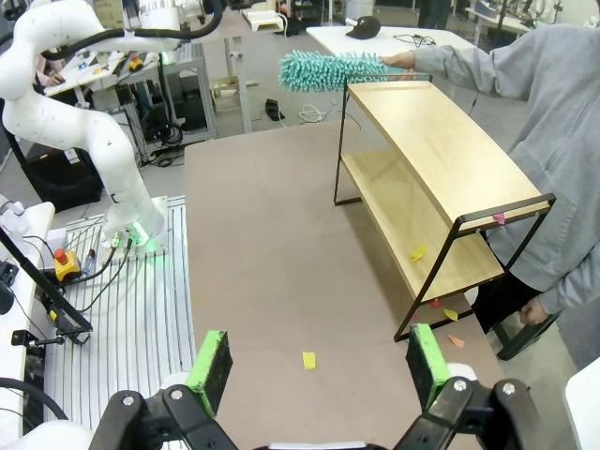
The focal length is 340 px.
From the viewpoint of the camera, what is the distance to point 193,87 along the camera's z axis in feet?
8.82

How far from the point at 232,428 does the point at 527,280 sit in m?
0.73

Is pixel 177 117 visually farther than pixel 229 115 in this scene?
No

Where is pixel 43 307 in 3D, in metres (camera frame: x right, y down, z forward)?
(-0.759, 0.224, 0.787)

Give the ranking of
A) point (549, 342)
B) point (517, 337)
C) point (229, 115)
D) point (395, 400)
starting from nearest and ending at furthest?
point (395, 400), point (517, 337), point (549, 342), point (229, 115)

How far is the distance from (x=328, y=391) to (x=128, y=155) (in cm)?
70.0

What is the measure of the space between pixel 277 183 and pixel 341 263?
0.32 meters

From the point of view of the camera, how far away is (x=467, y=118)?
22.24 inches

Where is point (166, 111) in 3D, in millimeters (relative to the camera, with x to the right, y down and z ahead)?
(-949, -872, 2200)

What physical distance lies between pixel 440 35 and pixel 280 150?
1.85 m

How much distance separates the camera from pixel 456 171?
45.8cm

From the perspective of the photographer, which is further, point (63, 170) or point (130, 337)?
point (63, 170)

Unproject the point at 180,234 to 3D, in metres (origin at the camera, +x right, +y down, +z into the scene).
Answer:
(-0.371, 0.007, 1.020)

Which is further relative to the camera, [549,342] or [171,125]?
[171,125]

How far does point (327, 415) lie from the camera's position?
0.55 meters

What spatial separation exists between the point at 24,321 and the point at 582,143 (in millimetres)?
1377

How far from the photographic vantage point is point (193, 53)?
2.08 metres

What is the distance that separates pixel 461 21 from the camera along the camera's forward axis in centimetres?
390.0

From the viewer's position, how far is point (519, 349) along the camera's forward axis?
1256 millimetres

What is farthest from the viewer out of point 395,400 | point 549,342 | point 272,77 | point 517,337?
point 272,77

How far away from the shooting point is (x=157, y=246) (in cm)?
97.5

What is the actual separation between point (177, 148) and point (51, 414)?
2.25 meters

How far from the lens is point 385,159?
0.76 meters
